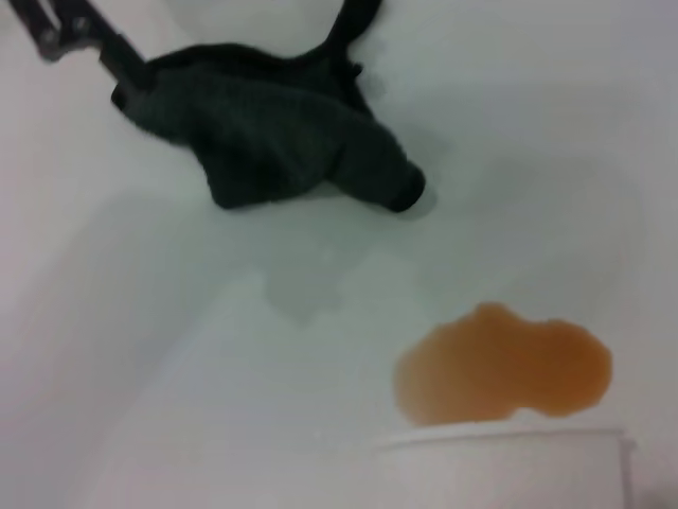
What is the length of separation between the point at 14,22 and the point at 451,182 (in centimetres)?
27.1

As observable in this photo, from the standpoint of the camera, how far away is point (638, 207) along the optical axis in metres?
0.250

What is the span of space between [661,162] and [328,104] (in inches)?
5.24

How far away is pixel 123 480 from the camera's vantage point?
0.244m

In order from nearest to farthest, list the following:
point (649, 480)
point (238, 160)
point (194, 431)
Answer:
1. point (649, 480)
2. point (194, 431)
3. point (238, 160)

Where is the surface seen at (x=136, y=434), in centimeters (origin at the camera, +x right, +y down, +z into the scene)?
(-8.2, 6.9, 25.1)

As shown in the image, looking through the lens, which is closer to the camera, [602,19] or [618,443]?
[618,443]

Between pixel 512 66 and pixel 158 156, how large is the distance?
0.169 m

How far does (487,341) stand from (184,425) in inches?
4.73

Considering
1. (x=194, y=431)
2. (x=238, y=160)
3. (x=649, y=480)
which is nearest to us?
(x=649, y=480)

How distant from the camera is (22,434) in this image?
25.9 centimetres

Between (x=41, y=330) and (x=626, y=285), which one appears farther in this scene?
(x=41, y=330)

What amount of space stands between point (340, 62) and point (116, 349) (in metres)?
0.163

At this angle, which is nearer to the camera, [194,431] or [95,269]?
[194,431]

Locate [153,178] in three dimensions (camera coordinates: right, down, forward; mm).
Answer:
(-91, -36, 302)

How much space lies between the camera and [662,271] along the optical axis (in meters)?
0.238

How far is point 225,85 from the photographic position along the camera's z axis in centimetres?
27.8

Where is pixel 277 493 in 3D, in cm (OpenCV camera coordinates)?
(-2.5, 8.5, 23.2)

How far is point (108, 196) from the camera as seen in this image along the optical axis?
30.3cm

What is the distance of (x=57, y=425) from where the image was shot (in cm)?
25.8

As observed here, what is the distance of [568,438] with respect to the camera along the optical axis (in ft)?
0.708

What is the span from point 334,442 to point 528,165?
0.135m

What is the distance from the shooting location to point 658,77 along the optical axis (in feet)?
0.889
